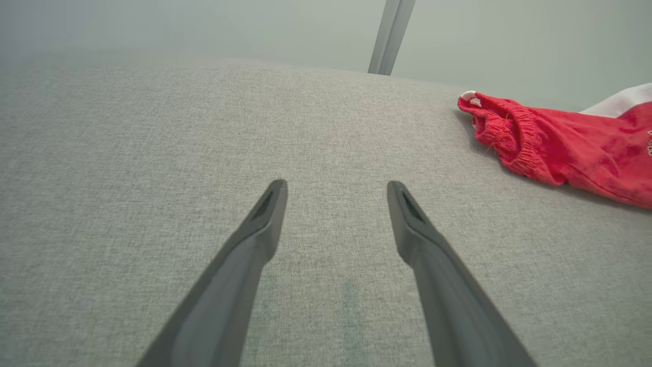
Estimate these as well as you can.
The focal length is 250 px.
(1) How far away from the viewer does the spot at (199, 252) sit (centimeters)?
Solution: The spot at (199, 252) sits about 14.6 cm away.
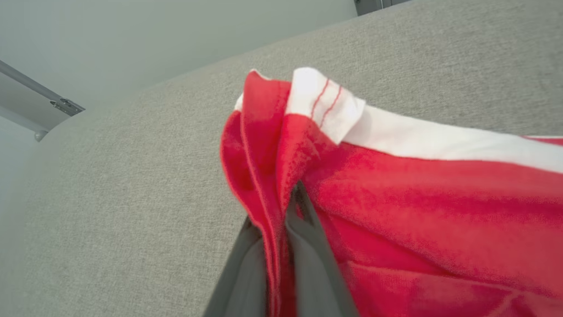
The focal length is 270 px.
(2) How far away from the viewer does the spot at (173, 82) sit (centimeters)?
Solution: The spot at (173, 82) sits about 35.0 cm away.
